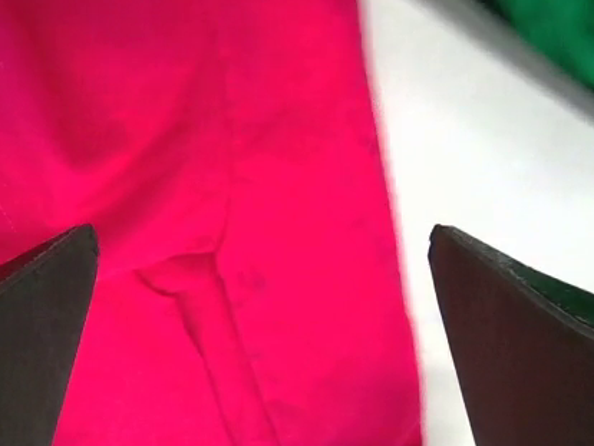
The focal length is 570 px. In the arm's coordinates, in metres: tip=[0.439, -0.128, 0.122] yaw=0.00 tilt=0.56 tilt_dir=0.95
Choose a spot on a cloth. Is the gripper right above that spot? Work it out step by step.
Cloth: pixel (92, 63)
Where the gripper would land: (179, 112)
Error right in the image ≈ -0.033 m
Error up in the image ≈ 0.024 m
Image right, in the arm's axes = (cos(yaw), sin(yaw)) = (cos(0.00), sin(0.00)) = (1.000, 0.000)
Image up, in the arm's axes = (-sin(yaw), cos(yaw)) = (0.000, 1.000)
Move = error right * image right + error up * image up = -0.033 * (1.000, 0.000) + 0.024 * (0.000, 1.000) = (-0.033, 0.024) m
New position = tip + move = (0.439, -0.128) + (-0.033, 0.024) = (0.406, -0.104) m
Length of the move = sqrt((-0.033)^2 + 0.024^2) = 0.041 m
Lined up (within 0.02 m)? 0.041 >= 0.02, so no
